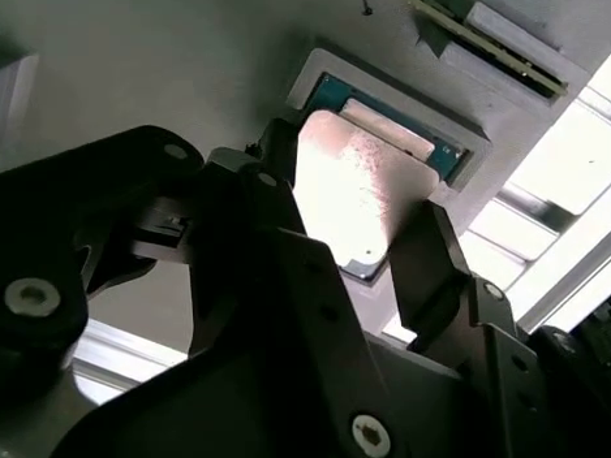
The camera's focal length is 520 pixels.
**The spot at (513, 415) nearer to the lens than the spot at (407, 290)? Answer yes or no.**
Yes.

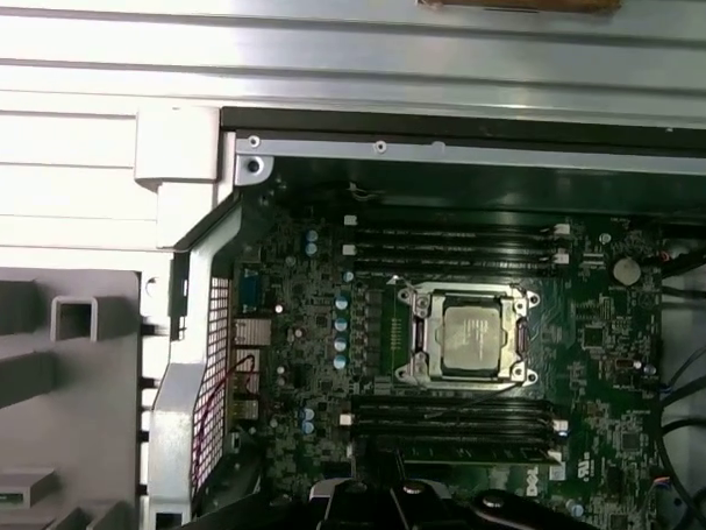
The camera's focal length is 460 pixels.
**The spot at (251, 417) nearer to the lens than the spot at (235, 179)? Answer yes or no.**
No.

